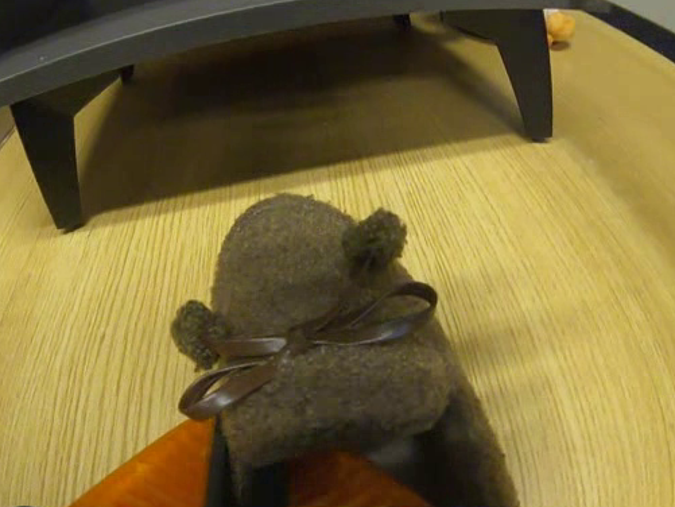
Q1. depth of the spot at column 372, row 504
A) 82mm
B) 41mm
C) 21mm
D) 11mm
A1. A

Q2. The spot at column 96, row 174 and the spot at column 124, row 487: distance?
A) 283mm
B) 1157mm
C) 140mm
D) 573mm
A2. A

Q3. checking depth order, the spot at column 464, row 0 or the spot at column 549, row 498 nearer the camera?
A) the spot at column 549, row 498
B) the spot at column 464, row 0
A3. A

Q4. Which has more distance from the camera: the spot at column 526, row 165 or the spot at column 96, row 174?
A) the spot at column 96, row 174
B) the spot at column 526, row 165
A4. A

Q5. Calculate the distance from the spot at column 464, row 0 to the spot at column 372, row 504.
A) 220mm
B) 645mm
C) 377mm
A5. A

Q6. In this picture, how far from the camera is the spot at column 543, row 58?
A) 220mm
B) 429mm
A6. A

